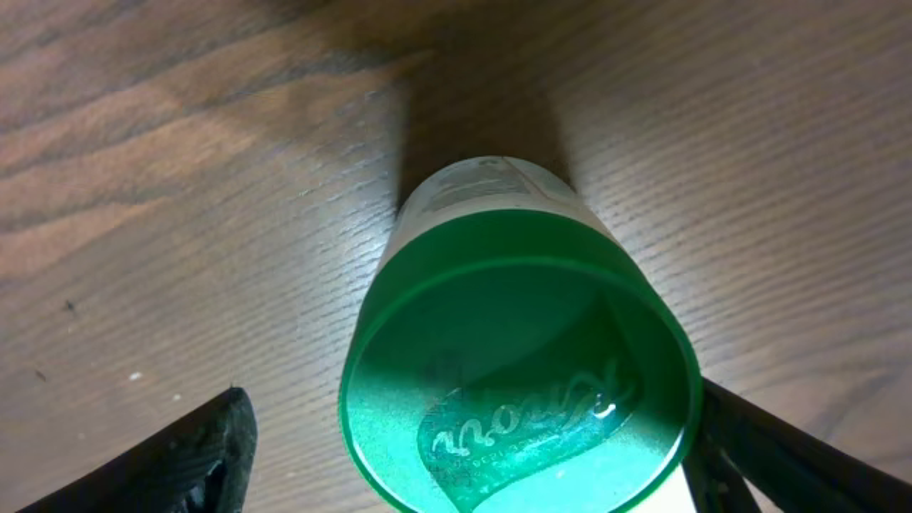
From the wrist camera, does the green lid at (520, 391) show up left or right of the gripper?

right

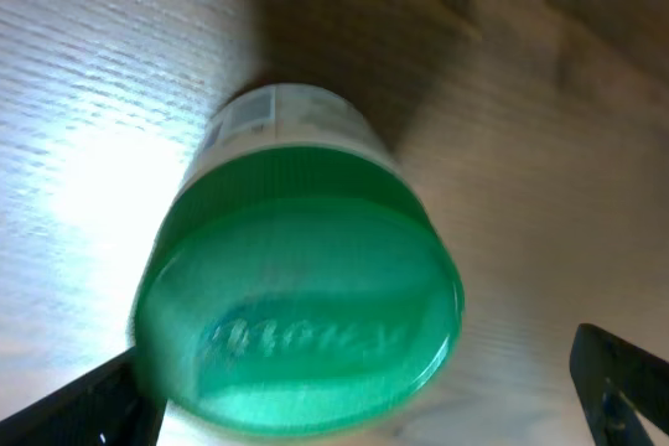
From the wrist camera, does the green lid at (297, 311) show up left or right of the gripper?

left

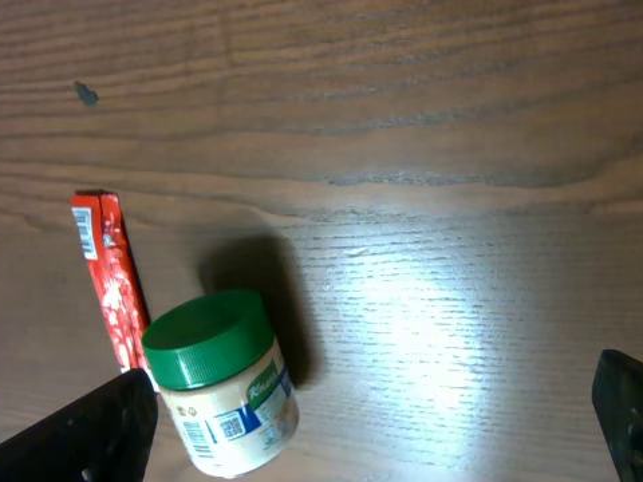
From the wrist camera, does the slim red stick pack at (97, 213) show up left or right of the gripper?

left

